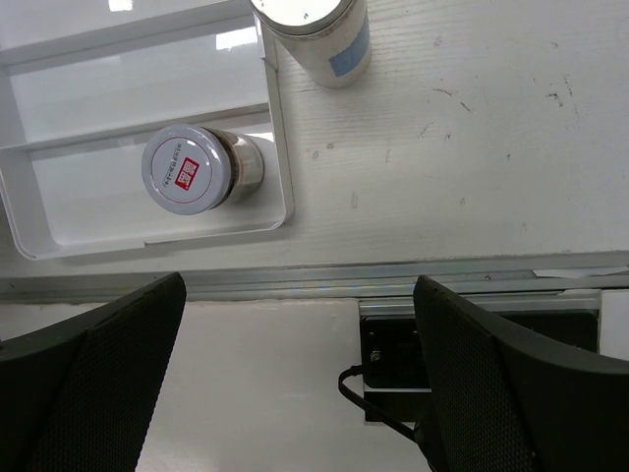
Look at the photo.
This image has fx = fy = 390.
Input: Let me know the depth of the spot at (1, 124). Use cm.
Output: ~35.6 cm
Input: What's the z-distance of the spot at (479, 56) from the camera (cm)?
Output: ~30.5 cm
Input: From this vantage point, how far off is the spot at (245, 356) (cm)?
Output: ~38.8 cm
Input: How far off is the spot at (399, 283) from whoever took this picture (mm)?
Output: ~358 mm
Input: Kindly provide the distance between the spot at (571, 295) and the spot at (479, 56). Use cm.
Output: ~22.0 cm
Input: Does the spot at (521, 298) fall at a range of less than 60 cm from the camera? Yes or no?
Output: yes
